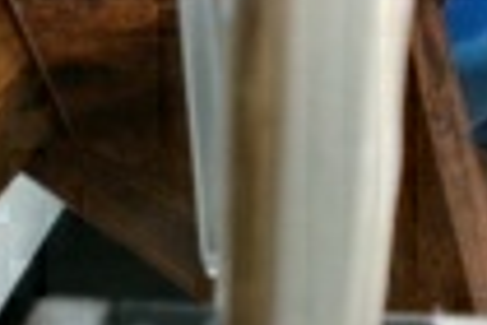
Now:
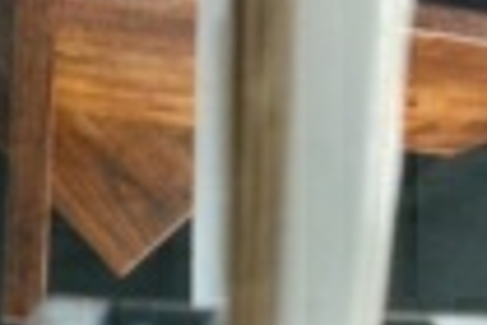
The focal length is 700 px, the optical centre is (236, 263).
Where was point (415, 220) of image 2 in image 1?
out of view
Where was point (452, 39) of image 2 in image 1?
out of view
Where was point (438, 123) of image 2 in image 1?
out of view
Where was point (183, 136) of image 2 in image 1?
out of view
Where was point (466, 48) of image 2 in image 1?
out of view
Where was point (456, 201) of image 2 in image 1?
out of view
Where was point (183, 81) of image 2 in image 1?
out of view
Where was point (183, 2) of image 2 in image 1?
out of view
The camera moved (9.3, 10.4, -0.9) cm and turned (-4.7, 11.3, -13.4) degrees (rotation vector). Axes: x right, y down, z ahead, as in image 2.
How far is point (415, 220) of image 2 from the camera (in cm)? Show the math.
Same point in image 1: out of view, so can't triangulate
Depth by eye ≈ 60.6 cm
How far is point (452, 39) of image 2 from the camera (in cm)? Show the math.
Same point in image 1: out of view, so can't triangulate
Depth by eye ≈ 26.7 cm
